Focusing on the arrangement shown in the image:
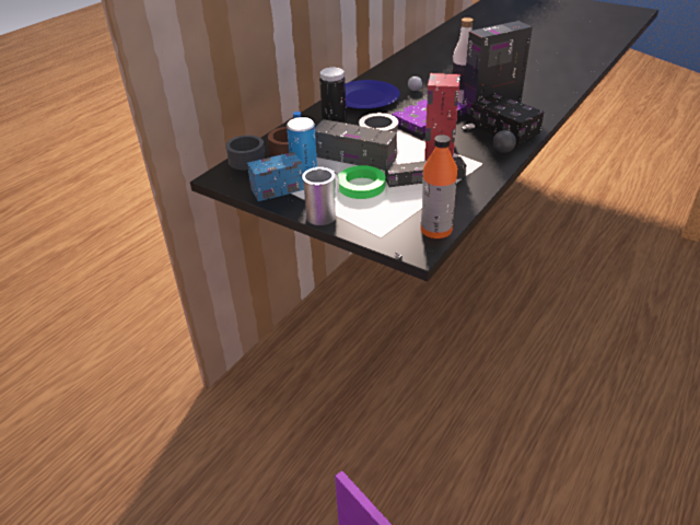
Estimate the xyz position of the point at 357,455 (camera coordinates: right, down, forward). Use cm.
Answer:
(2.2, 58.5, 191.0)

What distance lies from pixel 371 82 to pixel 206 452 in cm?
125.0

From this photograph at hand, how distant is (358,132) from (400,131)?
20.1 centimetres

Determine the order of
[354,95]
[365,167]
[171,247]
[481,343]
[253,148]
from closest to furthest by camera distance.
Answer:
[365,167]
[253,148]
[171,247]
[354,95]
[481,343]

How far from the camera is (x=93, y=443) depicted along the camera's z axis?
197.2 centimetres

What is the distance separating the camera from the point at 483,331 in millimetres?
2303

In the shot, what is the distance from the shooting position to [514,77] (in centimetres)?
175.6

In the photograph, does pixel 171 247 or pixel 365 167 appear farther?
pixel 171 247

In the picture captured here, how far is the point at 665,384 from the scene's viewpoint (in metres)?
2.088

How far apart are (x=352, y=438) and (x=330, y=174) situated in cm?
95.1

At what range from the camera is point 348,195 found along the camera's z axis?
1466 millimetres

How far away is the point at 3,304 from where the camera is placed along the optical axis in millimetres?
2498

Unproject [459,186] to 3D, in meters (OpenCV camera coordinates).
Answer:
(0.261, -0.180, 1.493)

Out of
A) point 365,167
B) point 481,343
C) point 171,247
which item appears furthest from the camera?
point 481,343

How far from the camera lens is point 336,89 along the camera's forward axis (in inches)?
66.44

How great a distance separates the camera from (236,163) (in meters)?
1.576

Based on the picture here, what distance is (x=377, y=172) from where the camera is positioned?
150.7cm

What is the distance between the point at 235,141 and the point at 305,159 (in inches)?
8.40

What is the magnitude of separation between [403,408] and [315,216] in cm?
91.9

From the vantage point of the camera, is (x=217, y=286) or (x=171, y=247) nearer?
(x=171, y=247)

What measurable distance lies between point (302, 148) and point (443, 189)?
41.1 cm

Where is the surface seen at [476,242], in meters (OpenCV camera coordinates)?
(0.547, -0.088, 2.727)
